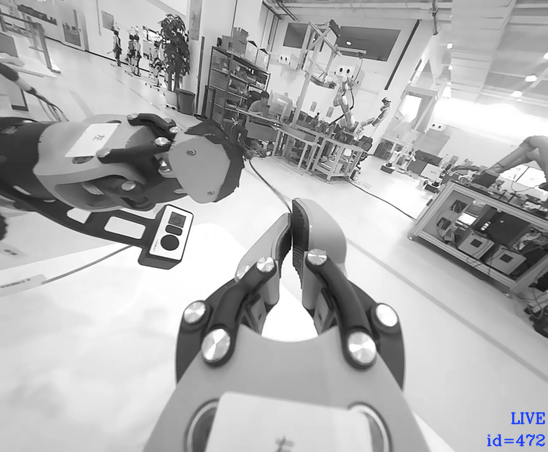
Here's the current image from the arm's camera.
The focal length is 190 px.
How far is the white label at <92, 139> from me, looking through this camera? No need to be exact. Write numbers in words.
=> thirteen centimetres
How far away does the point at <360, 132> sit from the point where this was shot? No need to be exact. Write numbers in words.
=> four hundred three centimetres
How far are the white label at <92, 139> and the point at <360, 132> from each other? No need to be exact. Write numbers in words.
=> four hundred fifty-three centimetres
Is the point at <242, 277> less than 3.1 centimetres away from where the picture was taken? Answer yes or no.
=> no
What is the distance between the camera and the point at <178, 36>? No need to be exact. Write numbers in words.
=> four hundred seventeen centimetres
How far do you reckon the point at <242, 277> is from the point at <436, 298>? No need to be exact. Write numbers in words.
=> two hundred thirty-seven centimetres
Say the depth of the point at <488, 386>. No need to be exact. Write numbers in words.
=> one hundred twenty-one centimetres
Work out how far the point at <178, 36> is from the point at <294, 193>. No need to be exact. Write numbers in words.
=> four hundred fifty-four centimetres
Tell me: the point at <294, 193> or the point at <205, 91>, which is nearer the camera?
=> the point at <294, 193>
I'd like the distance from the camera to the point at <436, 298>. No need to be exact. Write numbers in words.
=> one hundred eighty-one centimetres
